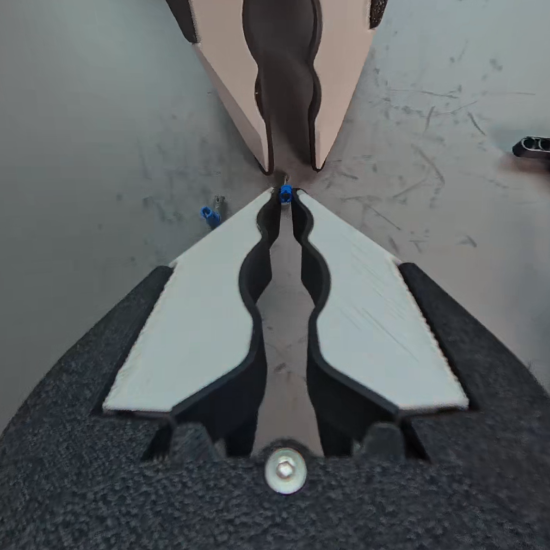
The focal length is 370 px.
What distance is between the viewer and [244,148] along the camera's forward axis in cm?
18.5

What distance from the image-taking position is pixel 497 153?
0.178 metres

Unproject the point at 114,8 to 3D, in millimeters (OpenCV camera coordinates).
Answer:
(-88, -146, 190)

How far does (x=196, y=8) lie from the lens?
0.126m

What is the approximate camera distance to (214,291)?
0.089 meters

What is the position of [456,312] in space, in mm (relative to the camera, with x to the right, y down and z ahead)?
(40, 8, 82)

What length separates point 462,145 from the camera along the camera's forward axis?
0.589 feet

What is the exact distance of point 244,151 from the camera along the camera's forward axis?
184 mm

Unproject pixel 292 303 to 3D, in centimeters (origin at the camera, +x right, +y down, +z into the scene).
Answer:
(0.9, 1.2, 18.1)

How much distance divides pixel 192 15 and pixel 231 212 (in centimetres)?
8.6

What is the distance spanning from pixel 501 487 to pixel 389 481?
17 mm

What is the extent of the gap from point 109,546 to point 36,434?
0.025m

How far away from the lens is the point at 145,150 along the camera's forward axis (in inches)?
7.36

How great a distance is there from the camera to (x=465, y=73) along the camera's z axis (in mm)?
180

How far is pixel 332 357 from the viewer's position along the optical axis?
7.4cm
